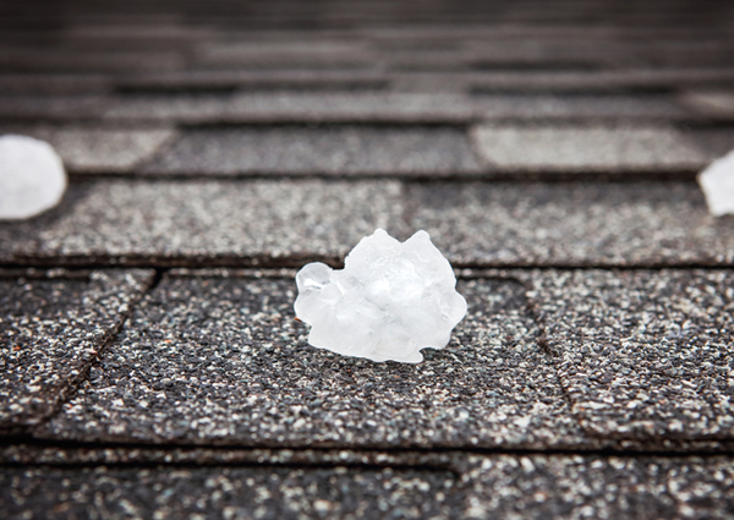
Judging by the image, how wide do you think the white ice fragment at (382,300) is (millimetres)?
A grasp on the white ice fragment at (382,300) requires a jaw opening of about 50 millimeters.
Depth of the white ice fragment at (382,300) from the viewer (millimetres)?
In this image, the depth of the white ice fragment at (382,300) is roughly 223 millimeters.
